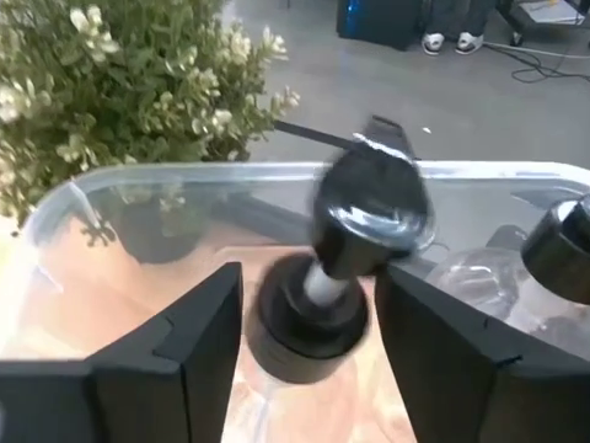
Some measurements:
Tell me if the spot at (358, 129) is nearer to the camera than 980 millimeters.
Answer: No
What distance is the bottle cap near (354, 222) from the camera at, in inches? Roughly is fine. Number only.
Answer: 4
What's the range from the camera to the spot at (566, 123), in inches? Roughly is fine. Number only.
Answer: 83
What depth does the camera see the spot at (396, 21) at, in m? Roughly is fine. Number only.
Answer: 2.50
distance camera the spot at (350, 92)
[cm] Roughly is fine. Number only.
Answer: 219
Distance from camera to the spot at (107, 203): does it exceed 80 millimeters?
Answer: Yes
